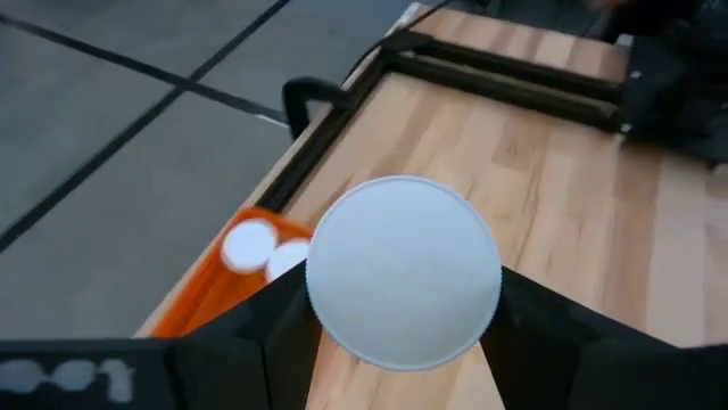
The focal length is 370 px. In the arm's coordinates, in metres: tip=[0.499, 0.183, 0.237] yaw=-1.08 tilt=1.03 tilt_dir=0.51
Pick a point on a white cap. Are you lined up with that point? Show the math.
White cap: pixel (403, 267)
Where the gripper would land if lowered vertically: (400, 272)
Gap right in the picture ~ -0.001 m
Gap up in the picture ~ -0.013 m
Picture right, in the arm's axes = (cos(yaw), sin(yaw)) = (cos(-1.08), sin(-1.08)) = (0.471, -0.882)
Picture up, in the arm's axes = (-sin(yaw), cos(yaw)) = (0.882, 0.471)
Move = gap right * picture right + gap up * picture up = -0.001 * (0.471, -0.882) + (-0.013) * (0.882, 0.471) = (-0.012, -0.005) m
Goal = tip + move = (0.499, 0.183) + (-0.012, -0.005) = (0.487, 0.178) m
Distance to move = sqrt((-0.012)**2 + (-0.005)**2) = 0.013 m
Lined up (within 0.02 m)? 0.013 < 0.02, so yes
